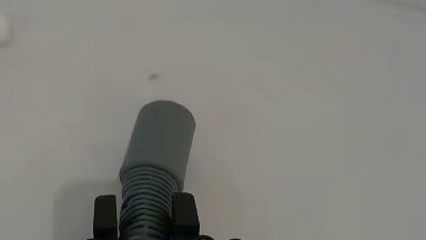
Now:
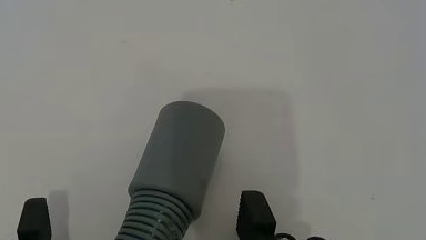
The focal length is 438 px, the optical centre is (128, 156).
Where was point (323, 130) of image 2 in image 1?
[251, 193]
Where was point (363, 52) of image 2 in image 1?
[262, 128]
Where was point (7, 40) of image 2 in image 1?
out of view
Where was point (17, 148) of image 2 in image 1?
out of view
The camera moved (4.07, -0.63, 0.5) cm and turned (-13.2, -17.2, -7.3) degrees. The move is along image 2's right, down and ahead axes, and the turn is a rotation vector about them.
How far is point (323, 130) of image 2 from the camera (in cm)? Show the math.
In image 1: (251, 193)
Lens distortion: small
Corrected for the turn = (251, 193) rotated by (13.2, 17.2, 7.3) degrees = (412, 116)
Shift in x = 412 - 323 = 89 px
Pixels from centre = 412 - 128 = 284 px
Depth = (focal length · move right - pixels from centre · move ahead) / shift = (438 · 4.07 - 284 · 0.5) / 89 = (1782.66 - 142) / 89 = 1640.66 / 89 = 18.4 cm
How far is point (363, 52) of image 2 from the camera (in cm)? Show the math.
In image 1: (262, 128)
Lens distortion: small
Corrected for the turn = (262, 128) rotated by (13.2, 17.2, 7.3) degrees = (446, 40)
Shift in x = 446 - 363 = 83 px
Pixels from centre = 446 - 128 = 318 px
Depth = (focal length · move right - pixels from centre · move ahead) / shift = (438 · 4.07 - 318 · 0.5) / 83 = (1782.66 - 159) / 83 = 1623.66 / 83 = 19.6 cm
